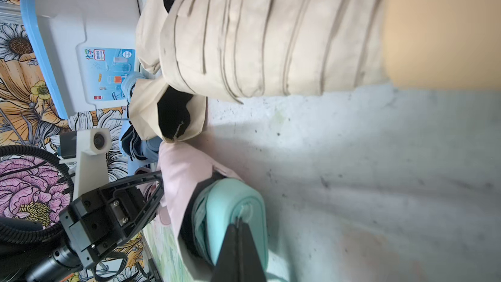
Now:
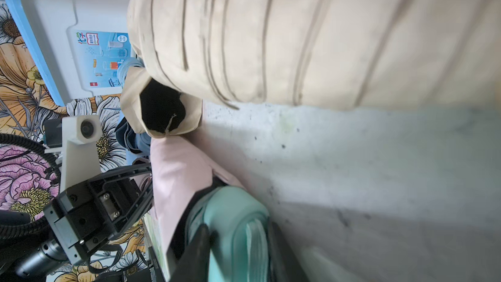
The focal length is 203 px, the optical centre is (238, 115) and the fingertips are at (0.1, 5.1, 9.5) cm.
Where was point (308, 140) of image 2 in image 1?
[297, 126]
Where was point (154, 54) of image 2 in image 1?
[175, 64]
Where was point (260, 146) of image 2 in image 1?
[259, 137]
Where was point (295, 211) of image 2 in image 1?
[289, 184]
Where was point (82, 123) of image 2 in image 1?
[95, 135]
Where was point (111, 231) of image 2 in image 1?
[120, 236]
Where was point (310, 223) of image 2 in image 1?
[301, 191]
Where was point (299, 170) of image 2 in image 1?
[291, 151]
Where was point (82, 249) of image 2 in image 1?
[94, 252]
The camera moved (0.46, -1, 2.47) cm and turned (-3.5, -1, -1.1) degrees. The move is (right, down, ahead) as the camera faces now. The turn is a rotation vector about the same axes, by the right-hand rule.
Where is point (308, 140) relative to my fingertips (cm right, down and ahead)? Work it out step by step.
In image 1: (297, 126)
Lens distortion: small
With the camera's turn undone = (297, 126) rotated by (3.5, 1, 1.1) degrees = (301, 115)
Shift in y = 115 - 140 = -25 px
Pixels from centre = 115 - 115 = 0 px
Depth = (focal length * move down - pixels from centre * move ahead) / shift = (203 * (-1) - 0 * 2.47) / (-25) = (-203 - 0) / (-25) = -203 / (-25) = 8.1 cm
Right of the camera = (x - centre x) * depth / focal length = (308 - 238) * 8.1 / 203 = 2.8 cm
Down from the camera = (y - centre y) * depth / focal length = (140 - 115) * 8.1 / 203 = 1.0 cm
Offset = (right, down, depth) - fingertips = (2.8, 1.0, 8.1) - (0.1, 5.1, 9.5) = (2.7, -4.1, -1.4) cm
Between the fingers? no
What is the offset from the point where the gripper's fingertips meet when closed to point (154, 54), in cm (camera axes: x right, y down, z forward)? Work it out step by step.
In image 1: (175, 64)
Lens distortion: small
With the camera's turn undone = (175, 64) rotated by (3.5, 1, 1.1) degrees = (179, 50)
Shift in x = 179 - 154 = 25 px
Pixels from centre = 179 - 238 = -59 px
Depth = (focal length * move right - pixels from centre * move ahead) / shift = (203 * 0.46 - (-59) * 2.47) / 25 = (93.38 - (-145.73)) / 25 = 239.11 / 25 = 9.6 cm
Right of the camera: about -3.9 cm
Down from the camera: about -2.7 cm
Offset = (right, down, depth) - fingertips = (-3.9, -2.7, 9.6) - (0.1, 5.1, 9.5) = (-4.0, -7.8, 0.1) cm
Between the fingers? no
